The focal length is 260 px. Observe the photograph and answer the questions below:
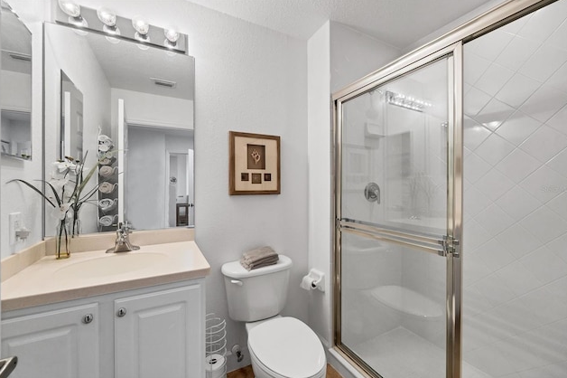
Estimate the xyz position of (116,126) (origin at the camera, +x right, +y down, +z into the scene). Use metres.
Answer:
(-0.96, -0.36, 1.50)

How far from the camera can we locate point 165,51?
5.29ft

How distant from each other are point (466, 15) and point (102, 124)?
243 centimetres

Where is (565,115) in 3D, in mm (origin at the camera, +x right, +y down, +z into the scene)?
(1492, -389, 1366)

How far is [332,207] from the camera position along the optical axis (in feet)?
6.04

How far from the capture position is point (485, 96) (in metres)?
1.66

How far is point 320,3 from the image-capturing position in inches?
64.8

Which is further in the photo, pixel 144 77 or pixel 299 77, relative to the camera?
pixel 299 77

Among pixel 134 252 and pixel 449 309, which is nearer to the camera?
pixel 449 309

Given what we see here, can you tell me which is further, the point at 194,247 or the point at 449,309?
the point at 194,247

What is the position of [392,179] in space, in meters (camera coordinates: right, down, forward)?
(0.66, -0.06, 1.57)

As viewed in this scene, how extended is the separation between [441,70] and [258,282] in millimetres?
1477

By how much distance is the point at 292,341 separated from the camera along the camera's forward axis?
4.47 feet

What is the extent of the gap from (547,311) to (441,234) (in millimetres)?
872

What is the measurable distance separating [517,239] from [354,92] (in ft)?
4.32

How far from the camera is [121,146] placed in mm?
1508

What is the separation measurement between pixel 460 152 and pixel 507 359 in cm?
139

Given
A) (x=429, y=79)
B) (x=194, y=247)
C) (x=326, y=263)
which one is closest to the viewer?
(x=429, y=79)

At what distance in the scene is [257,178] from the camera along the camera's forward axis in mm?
1839

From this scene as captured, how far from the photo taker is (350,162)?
1771mm

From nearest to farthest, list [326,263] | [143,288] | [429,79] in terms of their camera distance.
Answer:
[143,288]
[429,79]
[326,263]

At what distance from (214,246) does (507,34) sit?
2204mm

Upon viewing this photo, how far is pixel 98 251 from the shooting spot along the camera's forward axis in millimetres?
1418
